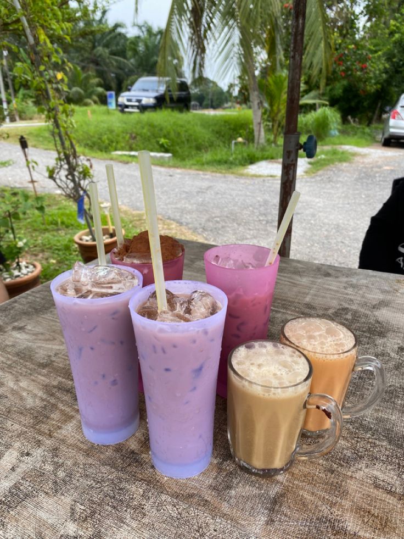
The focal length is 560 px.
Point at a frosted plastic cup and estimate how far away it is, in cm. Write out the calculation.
Location: (180, 381)
Edges: (178, 281), (181, 477)
Apparent span = √((181 − 178)² + (477 − 281)²) = 196 px
Real span ≈ 18.8 cm
Depth = focal length × real span ÷ apparent span = 560 × 18.8 ÷ 196 = 53.7 cm
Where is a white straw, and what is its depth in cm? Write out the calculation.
Location: (152, 227)
Edges: (142, 150), (162, 309)
Apparent span = √((162 − 142)² + (309 − 150)²) = 160 px
Real span ≈ 14.4 cm
Depth = focal length × real span ÷ apparent span = 560 × 14.4 ÷ 160 = 50.4 cm
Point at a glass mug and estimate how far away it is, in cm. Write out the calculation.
Location: (273, 407)
Edges: (261, 340), (284, 471)
Apparent span = √((284 − 261)² + (471 − 340)²) = 133 px
Real span ≈ 13.1 cm
Depth = focal length × real span ÷ apparent span = 560 × 13.1 ÷ 133 = 55.2 cm
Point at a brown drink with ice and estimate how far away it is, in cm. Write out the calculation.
Location: (144, 256)
Edges: (112, 251), (183, 262)
Apparent span = √((183 − 112)² + (262 − 251)²) = 72 px
Real span ≈ 8.9 cm
Depth = focal length × real span ÷ apparent span = 560 × 8.9 ÷ 72 = 69.2 cm
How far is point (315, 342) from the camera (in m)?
0.624
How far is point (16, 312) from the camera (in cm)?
88.2
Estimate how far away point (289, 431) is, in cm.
54.6
